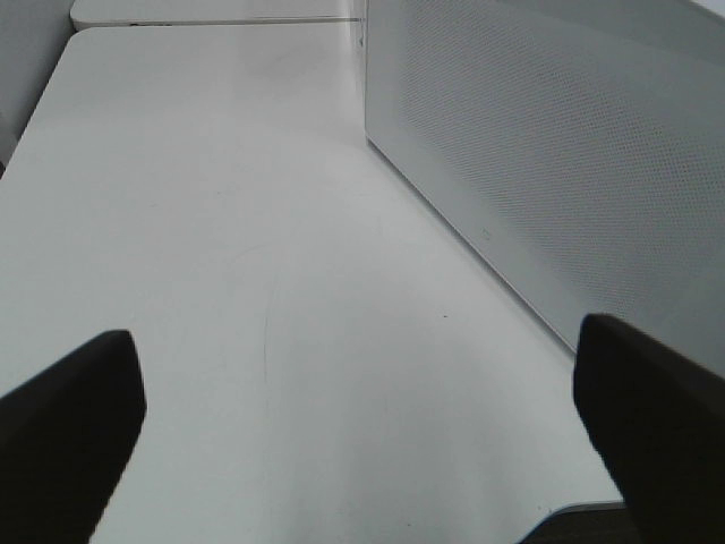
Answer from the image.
[request] The white dotted panel at (545,147) further away than the spot at pixel (376,234)?
[reply] No
[request] Camera-to-spot at pixel (44,239) range? A rough figure will do. Say it as you would aloud.
[reply] Forty-seven centimetres
[request] Ranking the spot at pixel (489,391) and the spot at pixel (684,255) by distance from the camera, which comes out farther?
[reply] The spot at pixel (489,391)
[request] Determine the distance from the spot at pixel (647,85) to the white dotted panel at (545,147). A rough figure will do. Say it as you would aloud.
[reply] Eight centimetres
[request] Find the distance between the spot at pixel (647,85) and the camera. A rough figure will do. Say it as you would aloud.
[reply] Twenty-six centimetres
